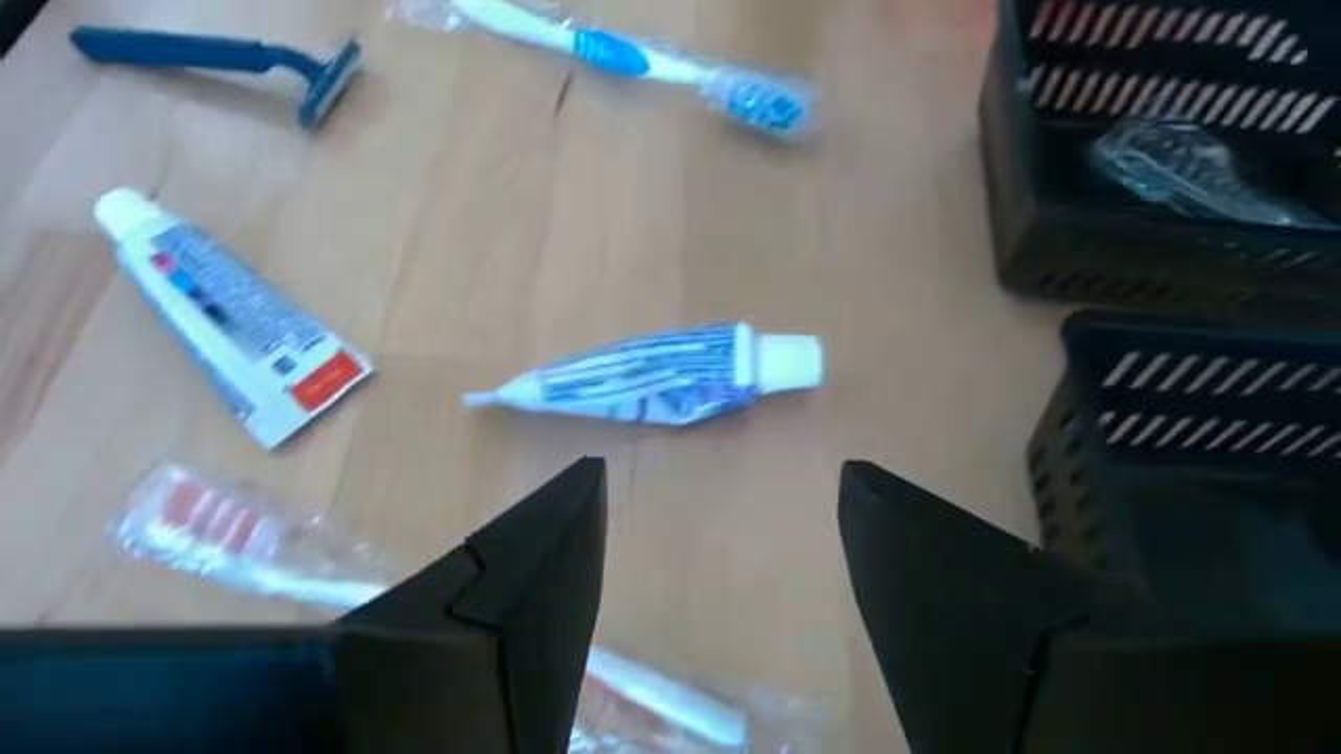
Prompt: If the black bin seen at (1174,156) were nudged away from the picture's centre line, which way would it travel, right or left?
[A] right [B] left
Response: [A] right

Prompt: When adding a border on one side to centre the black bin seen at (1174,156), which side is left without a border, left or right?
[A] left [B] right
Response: [A] left

